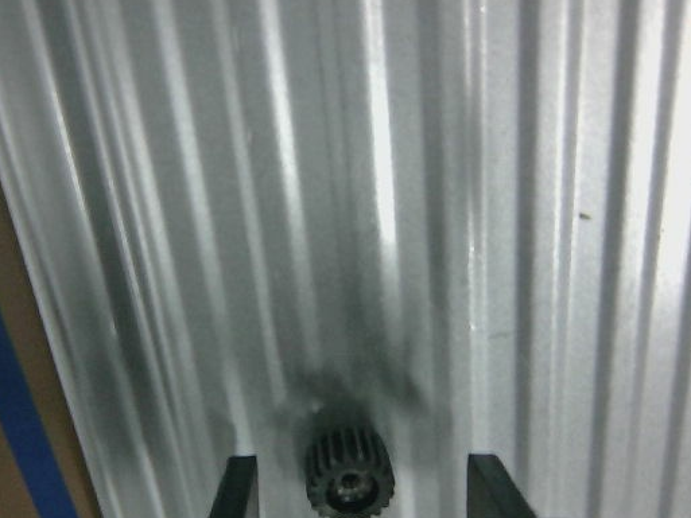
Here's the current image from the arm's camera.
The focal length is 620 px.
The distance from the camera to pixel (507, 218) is 5.5 inches.
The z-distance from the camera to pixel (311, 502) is 5.9 inches.
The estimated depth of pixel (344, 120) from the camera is 5.0 inches.
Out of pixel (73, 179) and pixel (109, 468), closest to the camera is pixel (73, 179).
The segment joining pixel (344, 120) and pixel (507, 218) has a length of 1.7 inches.
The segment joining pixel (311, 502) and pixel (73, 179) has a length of 3.6 inches.
